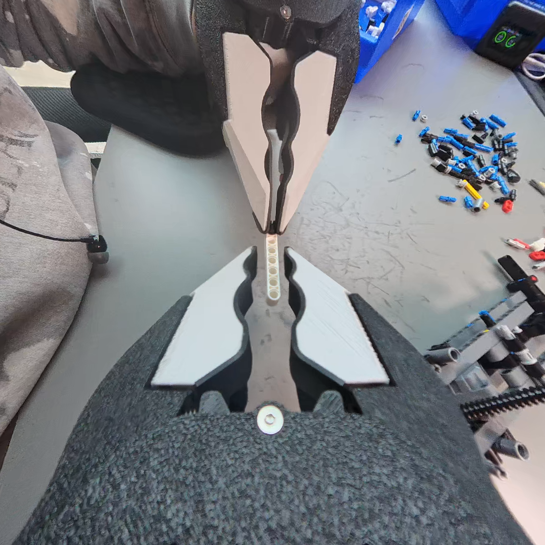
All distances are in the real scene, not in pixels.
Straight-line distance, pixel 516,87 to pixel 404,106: 8.9 in.
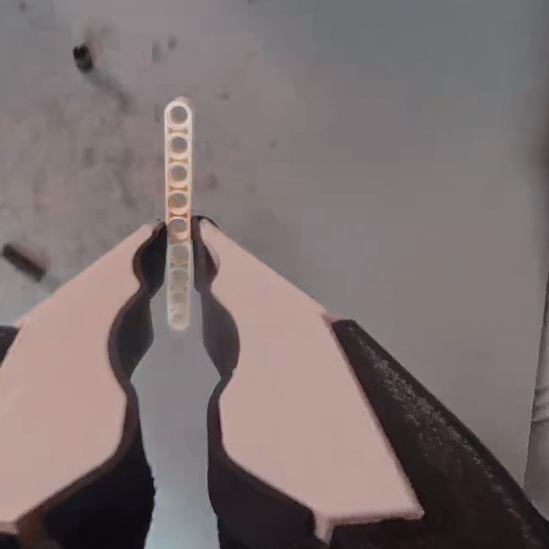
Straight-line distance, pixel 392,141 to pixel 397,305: 2.4 in.
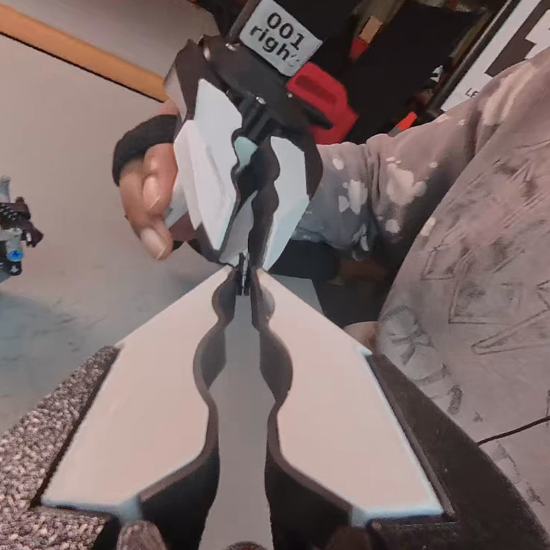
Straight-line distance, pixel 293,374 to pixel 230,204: 3.5 in.
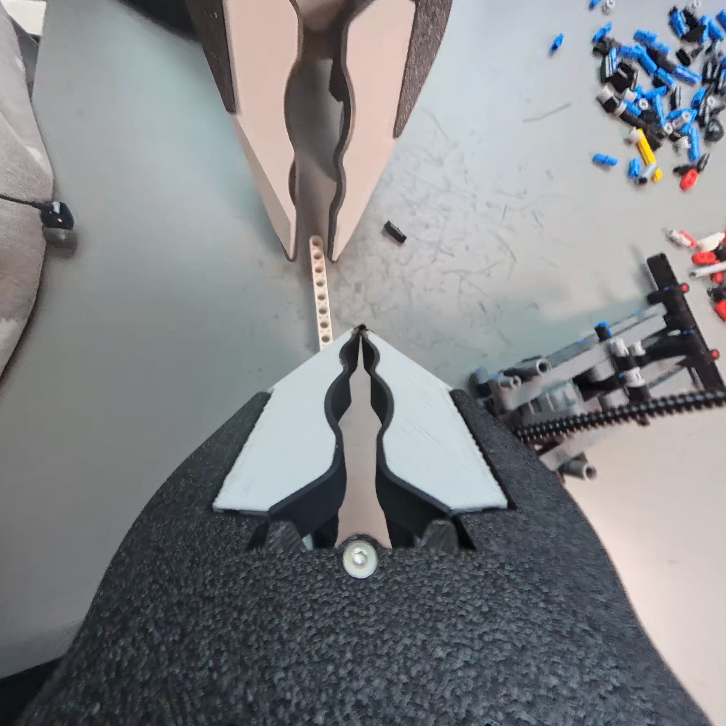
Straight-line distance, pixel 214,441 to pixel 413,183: 7.6 in.
